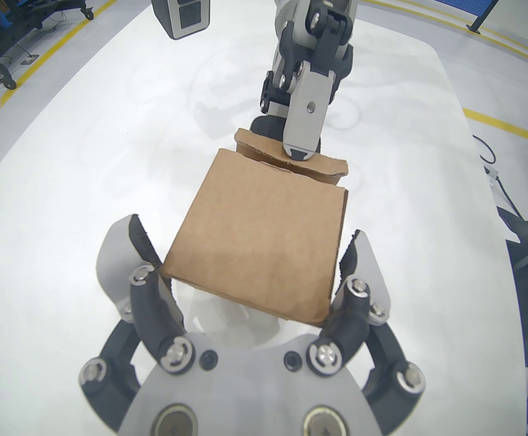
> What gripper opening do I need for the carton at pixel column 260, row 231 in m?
0.09 m
